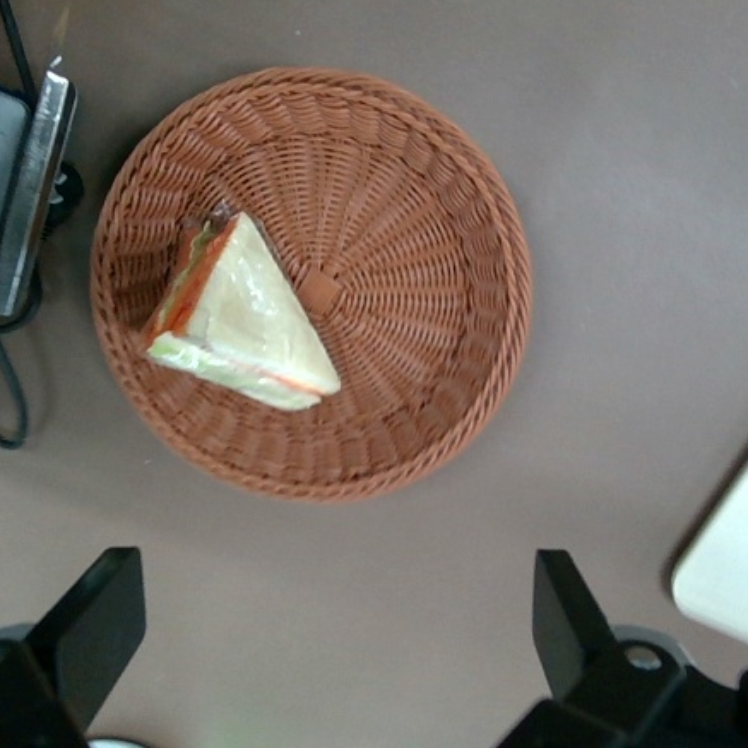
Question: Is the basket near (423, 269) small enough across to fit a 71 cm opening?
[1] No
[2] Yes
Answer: [2]

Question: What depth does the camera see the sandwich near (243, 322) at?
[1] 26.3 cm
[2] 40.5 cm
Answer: [2]

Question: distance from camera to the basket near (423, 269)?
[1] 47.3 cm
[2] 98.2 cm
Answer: [1]

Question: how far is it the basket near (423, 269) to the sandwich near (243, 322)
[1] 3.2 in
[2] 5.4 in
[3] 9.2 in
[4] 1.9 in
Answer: [2]

